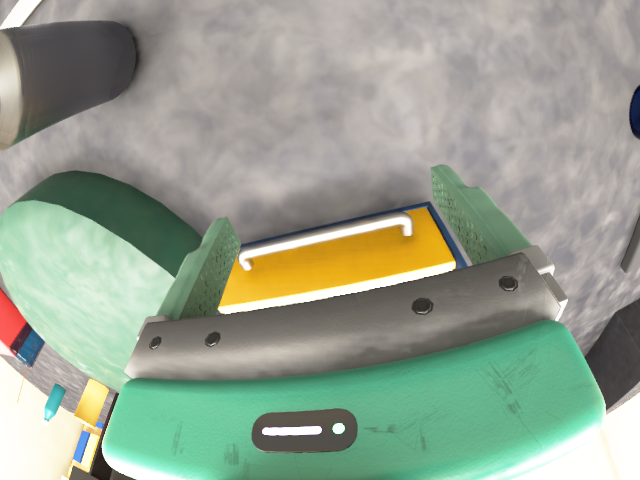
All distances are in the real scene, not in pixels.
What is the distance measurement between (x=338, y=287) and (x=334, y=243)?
55 millimetres

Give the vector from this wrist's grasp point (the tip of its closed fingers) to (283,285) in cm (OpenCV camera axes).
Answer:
(-3.4, 5.4, 8.0)

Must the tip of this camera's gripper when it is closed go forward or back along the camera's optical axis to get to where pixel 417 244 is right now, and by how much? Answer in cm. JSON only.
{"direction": "forward", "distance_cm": 7.4}

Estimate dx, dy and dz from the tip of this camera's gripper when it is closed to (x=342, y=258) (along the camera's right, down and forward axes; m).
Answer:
(0.014, 0.033, 0.087)

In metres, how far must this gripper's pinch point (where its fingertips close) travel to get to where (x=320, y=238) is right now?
0.076

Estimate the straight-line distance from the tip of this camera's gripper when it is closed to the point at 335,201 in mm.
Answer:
122

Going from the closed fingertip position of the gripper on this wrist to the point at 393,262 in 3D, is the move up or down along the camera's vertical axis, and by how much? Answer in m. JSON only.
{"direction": "down", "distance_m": 0.035}

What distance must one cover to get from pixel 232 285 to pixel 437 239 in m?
0.181

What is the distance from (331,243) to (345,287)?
0.188 ft

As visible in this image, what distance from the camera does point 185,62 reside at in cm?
19.2

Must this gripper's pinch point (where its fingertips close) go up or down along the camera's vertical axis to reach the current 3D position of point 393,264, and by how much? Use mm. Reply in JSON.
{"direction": "down", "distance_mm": 36}

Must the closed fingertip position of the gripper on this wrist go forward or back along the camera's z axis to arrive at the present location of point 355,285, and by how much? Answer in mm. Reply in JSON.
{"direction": "forward", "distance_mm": 60}

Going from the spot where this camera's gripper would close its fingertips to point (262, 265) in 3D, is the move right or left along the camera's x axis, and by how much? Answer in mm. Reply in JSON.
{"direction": "left", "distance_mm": 58}

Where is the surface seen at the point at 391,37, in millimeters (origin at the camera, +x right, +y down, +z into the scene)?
(56, -158, 183)

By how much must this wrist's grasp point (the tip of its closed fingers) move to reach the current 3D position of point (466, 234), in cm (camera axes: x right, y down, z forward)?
(5.2, 1.5, -4.9)

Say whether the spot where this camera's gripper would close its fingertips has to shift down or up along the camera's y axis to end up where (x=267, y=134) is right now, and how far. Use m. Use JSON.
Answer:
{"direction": "up", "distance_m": 0.072}

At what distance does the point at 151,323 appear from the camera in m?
0.077

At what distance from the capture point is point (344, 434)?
0.040 metres

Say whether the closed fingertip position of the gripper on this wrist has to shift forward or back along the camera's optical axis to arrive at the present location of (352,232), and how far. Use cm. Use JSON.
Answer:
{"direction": "forward", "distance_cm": 7.1}

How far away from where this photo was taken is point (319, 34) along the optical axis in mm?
184
